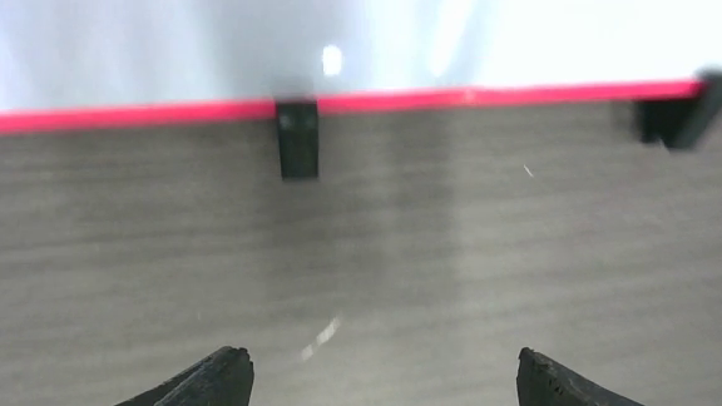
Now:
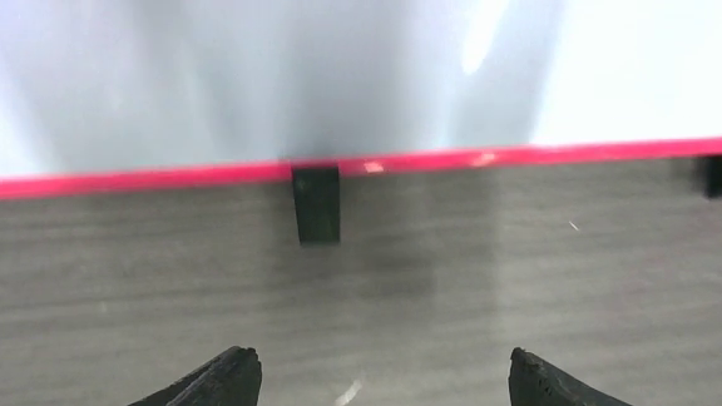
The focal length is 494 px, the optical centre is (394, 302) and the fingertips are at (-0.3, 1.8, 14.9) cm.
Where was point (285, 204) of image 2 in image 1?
[269, 142]
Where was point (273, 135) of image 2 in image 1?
[257, 71]
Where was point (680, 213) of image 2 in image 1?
[620, 159]
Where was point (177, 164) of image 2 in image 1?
[167, 99]
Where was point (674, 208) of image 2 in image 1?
[616, 154]
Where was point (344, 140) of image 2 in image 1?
[322, 77]
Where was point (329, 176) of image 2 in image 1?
[310, 112]
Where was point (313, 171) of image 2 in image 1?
[296, 107]
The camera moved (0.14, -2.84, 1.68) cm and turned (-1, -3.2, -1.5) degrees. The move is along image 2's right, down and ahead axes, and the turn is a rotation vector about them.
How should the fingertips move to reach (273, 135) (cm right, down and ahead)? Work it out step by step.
In image 1: (257, 71)
Lens distortion: small
Without the rotation = (257, 71) rotated by (1, 3.2, 1.5) degrees = (291, 60)
Shift in y = 60 − 135 = -75 px
Pixels from centre = 60 − 302 = -242 px
Depth = (focal length × move down − pixels from centre × move ahead) / shift = (494 × (-2.84) − (-242) × 1.68) / (-75) = (-1402.96 − (-406.56)) / (-75) = -996.4 / (-75) = 13.3 cm
Right of the camera = (x − centre x) × depth / focal length = (273 − 394) × 13.3 / 494 = -3.3 cm
Down from the camera = (y − centre y) × depth / focal length = (135 − 302) × 13.3 / 494 = -4.5 cm
From the fingertips = (right, down, depth) − fingertips = (-3.3, -4.5, 13.3) − (-0.3, 1.8, 14.9) = (-3.0, -6.3, -1.6) cm
Between the fingers? no
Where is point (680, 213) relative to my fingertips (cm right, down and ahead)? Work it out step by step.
In image 1: (620, 159)
Lens distortion: small
Without the rotation = (620, 159) rotated by (1, 3.2, 1.5) degrees = (660, 152)
Shift in y = 152 − 213 = -61 px
Pixels from centre = 152 − 302 = -150 px
Depth = (focal length × move down − pixels from centre × move ahead) / shift = (494 × (-2.84) − (-150) × 1.68) / (-61) = (-1402.96 − (-252)) / (-61) = -1150.96 / (-61) = 18.9 cm
Right of the camera = (x − centre x) × depth / focal length = (680 − 394) × 18.9 / 494 = 10.9 cm
Down from the camera = (y − centre y) × depth / focal length = (213 − 302) × 18.9 / 494 = -3.4 cm
From the fingertips = (right, down, depth) − fingertips = (10.9, -3.4, 18.9) − (-0.3, 1.8, 14.9) = (11.2, -5.2, 4.0) cm
Between the fingers? no
